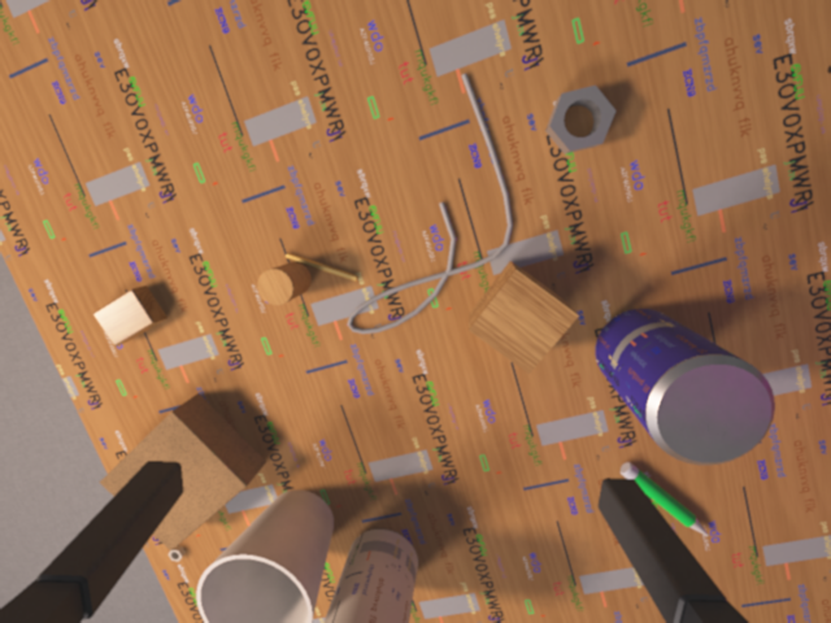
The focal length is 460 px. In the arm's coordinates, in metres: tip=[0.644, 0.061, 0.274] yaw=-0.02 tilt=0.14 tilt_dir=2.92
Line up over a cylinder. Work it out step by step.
Cylinder: pixel (283, 283)
Where the gripper would land: (452, 280)
Error right in the image ≈ -0.126 m
Error up in the image ≈ -0.006 m
Image right, in the arm's axes = (cos(yaw), sin(yaw)) = (cos(-0.02), sin(-0.02)) = (1.000, -0.020)
Image up, in the arm's axes = (-sin(yaw), cos(yaw)) = (0.020, 1.000)
Move = error right * image right + error up * image up = -0.126 * (1.000, -0.020) + (-0.006) * (0.020, 1.000) = (-0.126, -0.003) m
Goal = tip + move = (0.644, 0.061) + (-0.126, -0.003) = (0.518, 0.058) m
Length of the move = sqrt((-0.126)^2 + (-0.003)^2) = 0.126 m
Lined up before the move (within 0.02 m)? 0.126 >= 0.02, so no
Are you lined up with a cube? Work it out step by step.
Cube: pixel (521, 317)
Where the gripper would land: (452, 280)
Error right in the image ≈ 0.051 m
Error up in the image ≈ -0.014 m
Image right, in the arm's axes = (cos(yaw), sin(yaw)) = (cos(-0.02), sin(-0.02)) = (1.000, -0.020)
Image up, in the arm's axes = (-sin(yaw), cos(yaw)) = (0.020, 1.000)
Move = error right * image right + error up * image up = 0.051 * (1.000, -0.020) + (-0.014) * (0.020, 1.000) = (0.051, -0.015) m
Goal = tip + move = (0.644, 0.061) + (0.051, -0.015) = (0.695, 0.046) m
Length of the move = sqrt(0.051^2 + (-0.015)^2) = 0.053 m
Lined up (within 0.02 m)? 0.053 >= 0.02, so no
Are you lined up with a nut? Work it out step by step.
Nut: pixel (594, 107)
Where the gripper would land: (452, 280)
Error right in the image ≈ 0.089 m
Error up in the image ≈ 0.132 m
Image right, in the arm's axes = (cos(yaw), sin(yaw)) = (cos(-0.02), sin(-0.02)) = (1.000, -0.020)
Image up, in the arm's axes = (-sin(yaw), cos(yaw)) = (0.020, 1.000)
Move = error right * image right + error up * image up = 0.089 * (1.000, -0.020) + 0.132 * (0.020, 1.000) = (0.092, 0.130) m
Goal = tip + move = (0.644, 0.061) + (0.092, 0.130) = (0.736, 0.191) m
Length of the move = sqrt(0.092^2 + 0.130^2) = 0.159 m
Lined up (within 0.02 m)? 0.159 >= 0.02, so no
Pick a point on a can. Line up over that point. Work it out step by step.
Can: pixel (684, 387)
Where the gripper would land: (452, 280)
Error right in the image ≈ 0.133 m
Error up in the image ≈ -0.029 m
Image right, in the arm's axes = (cos(yaw), sin(yaw)) = (cos(-0.02), sin(-0.02)) = (1.000, -0.020)
Image up, in the arm's axes = (-sin(yaw), cos(yaw)) = (0.020, 1.000)
Move = error right * image right + error up * image up = 0.133 * (1.000, -0.020) + (-0.029) * (0.020, 1.000) = (0.132, -0.032) m
Goal = tip + move = (0.644, 0.061) + (0.132, -0.032) = (0.776, 0.029) m
Length of the move = sqrt(0.132^2 + (-0.032)^2) = 0.136 m
Lined up before the move (within 0.02 m)? 0.136 >= 0.02, so no
